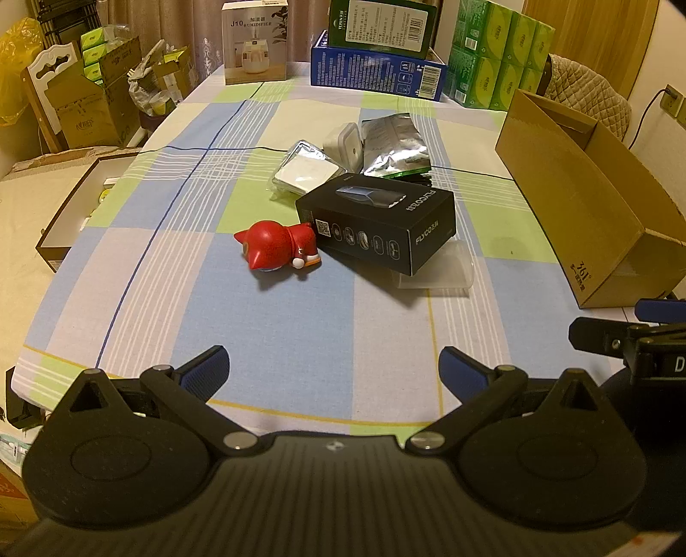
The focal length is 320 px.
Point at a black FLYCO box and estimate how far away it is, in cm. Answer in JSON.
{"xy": [379, 223], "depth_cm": 24.1}
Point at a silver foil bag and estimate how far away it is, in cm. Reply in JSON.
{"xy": [392, 145], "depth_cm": 37.1}
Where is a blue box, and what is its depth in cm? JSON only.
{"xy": [377, 70], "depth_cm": 55.6}
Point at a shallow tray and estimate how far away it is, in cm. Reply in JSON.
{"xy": [64, 214], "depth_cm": 56.6}
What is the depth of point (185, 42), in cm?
122.6
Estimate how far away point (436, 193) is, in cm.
26.2
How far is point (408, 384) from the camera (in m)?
0.237
